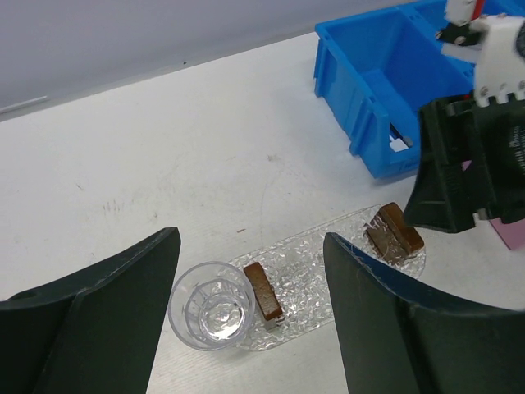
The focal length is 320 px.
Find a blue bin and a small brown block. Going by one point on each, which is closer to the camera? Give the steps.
Blue bin: pixel (381, 67), depth: about 57.7 cm
Small brown block: pixel (265, 295), depth: about 31.8 cm
Comparison: 31.8 < 57.7
Closer: small brown block
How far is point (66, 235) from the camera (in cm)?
44.2
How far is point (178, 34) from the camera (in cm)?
60.2
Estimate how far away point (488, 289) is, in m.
0.398
